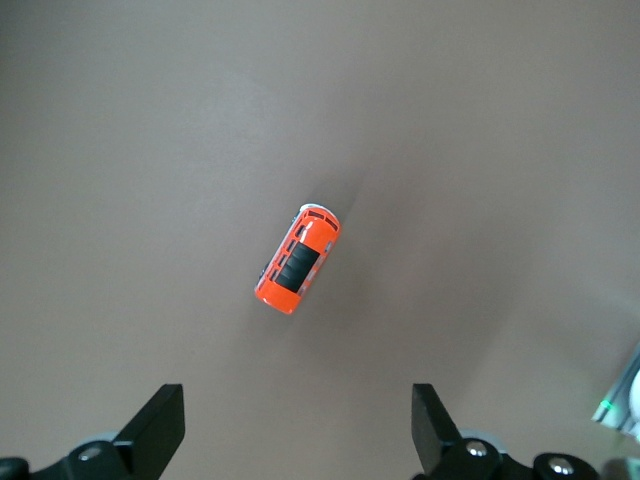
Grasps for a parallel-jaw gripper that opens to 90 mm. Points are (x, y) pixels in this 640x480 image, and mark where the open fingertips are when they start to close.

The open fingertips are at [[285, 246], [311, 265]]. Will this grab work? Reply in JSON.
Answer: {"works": false, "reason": "too_narrow"}

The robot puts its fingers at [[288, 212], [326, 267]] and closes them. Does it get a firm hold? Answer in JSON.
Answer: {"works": true}

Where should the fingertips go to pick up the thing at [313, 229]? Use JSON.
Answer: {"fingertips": [[271, 240], [324, 270]]}

